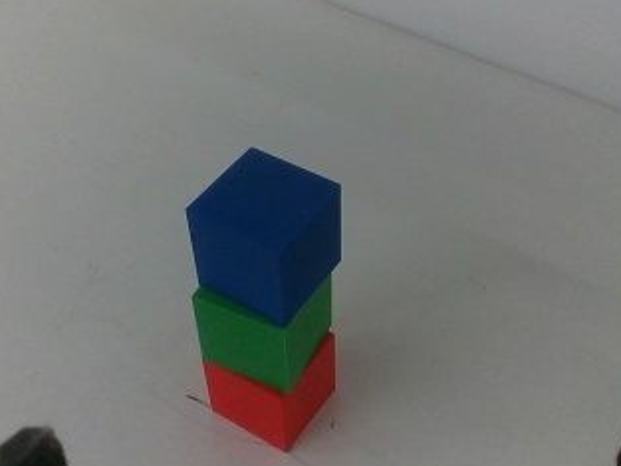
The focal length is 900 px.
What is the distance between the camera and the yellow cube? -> Not in view
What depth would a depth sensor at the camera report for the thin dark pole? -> Thin dark pole not found
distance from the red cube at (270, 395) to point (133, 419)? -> About 3.7 inches
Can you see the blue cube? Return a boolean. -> True
